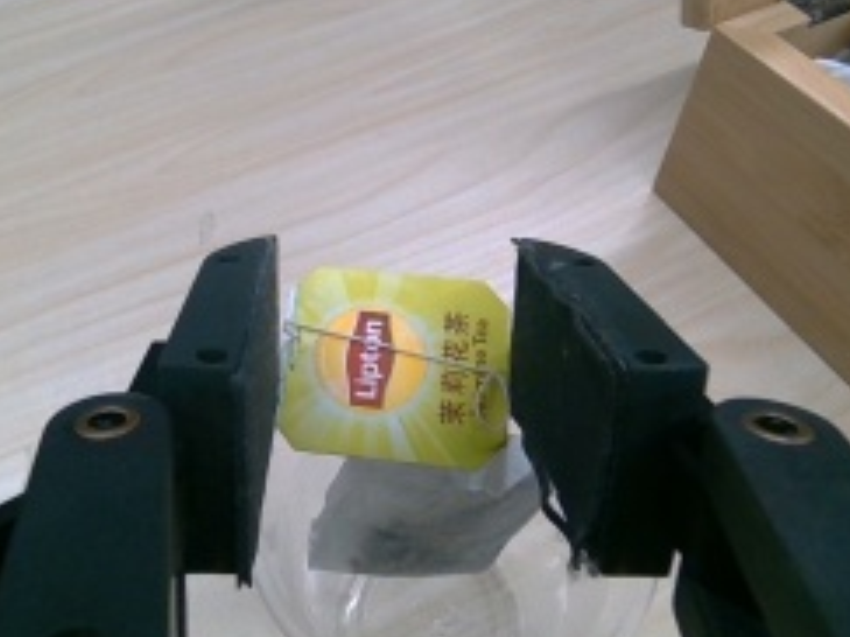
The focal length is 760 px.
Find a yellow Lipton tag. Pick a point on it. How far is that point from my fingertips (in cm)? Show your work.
Where the fingertips would meet: at (400, 316), depth ≈ 11.4 cm
Yellow Lipton tag: at (393, 379), depth ≈ 10.7 cm
Ahead = object depth - fingertip depth = 10.7 - 11.4 = -0.7 cm
Right of the fingertips ≈ -0.2 cm
Down from the fingertips ≈ 0.8 cm
Straight-line distance = √(ahead² + right² + down²) = √((-0.7)² + (-0.2)² + 0.8²) = 1.1 cm
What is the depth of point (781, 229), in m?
0.241
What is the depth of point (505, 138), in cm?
31.8
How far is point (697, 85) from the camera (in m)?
0.252
